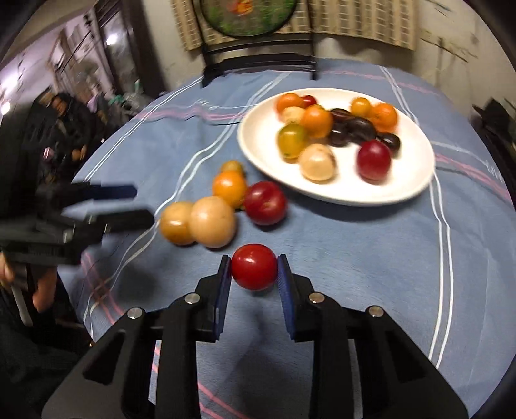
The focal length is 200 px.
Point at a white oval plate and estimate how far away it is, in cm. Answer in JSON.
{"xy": [264, 151], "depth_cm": 23.1}
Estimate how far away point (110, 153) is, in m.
0.361
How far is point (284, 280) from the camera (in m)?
0.091
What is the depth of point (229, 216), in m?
0.166
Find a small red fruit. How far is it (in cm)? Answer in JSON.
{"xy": [254, 266], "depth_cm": 10.9}
